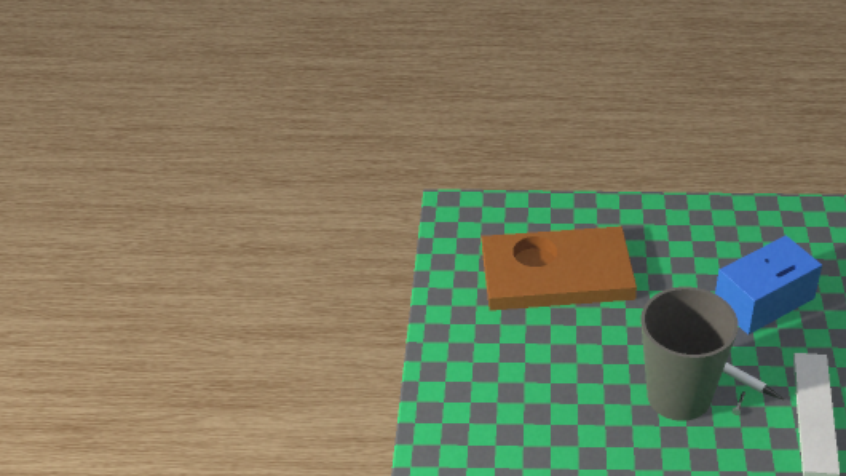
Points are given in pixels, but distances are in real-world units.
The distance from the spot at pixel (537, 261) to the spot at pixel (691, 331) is 8 in.
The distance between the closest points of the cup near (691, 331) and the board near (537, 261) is 3 in.
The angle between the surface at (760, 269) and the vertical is 89 degrees.
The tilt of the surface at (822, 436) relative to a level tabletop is 0 degrees.
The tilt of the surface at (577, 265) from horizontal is 0 degrees.
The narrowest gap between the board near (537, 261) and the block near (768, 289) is 3 in.
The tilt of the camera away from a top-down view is 47 degrees.
